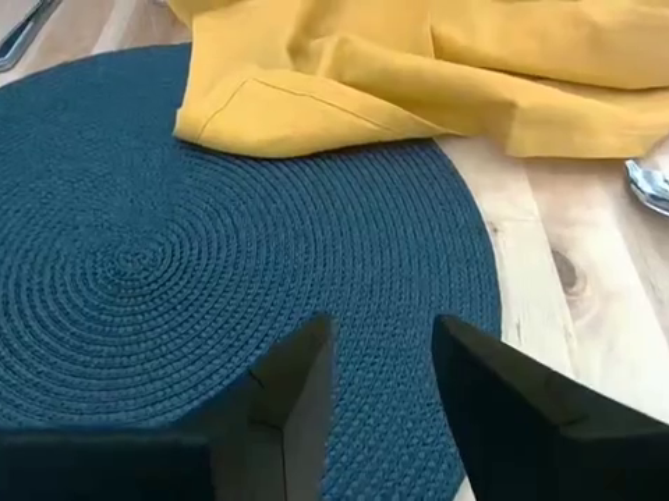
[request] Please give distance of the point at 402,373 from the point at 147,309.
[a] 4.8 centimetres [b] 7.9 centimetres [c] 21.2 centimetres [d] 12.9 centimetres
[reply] d
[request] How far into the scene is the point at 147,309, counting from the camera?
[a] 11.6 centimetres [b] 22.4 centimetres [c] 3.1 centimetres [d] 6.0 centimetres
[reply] b
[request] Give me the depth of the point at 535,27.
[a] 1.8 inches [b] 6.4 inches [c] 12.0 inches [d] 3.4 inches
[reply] c
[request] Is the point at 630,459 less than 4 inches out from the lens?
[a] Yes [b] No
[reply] a
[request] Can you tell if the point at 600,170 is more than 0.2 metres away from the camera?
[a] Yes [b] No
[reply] a
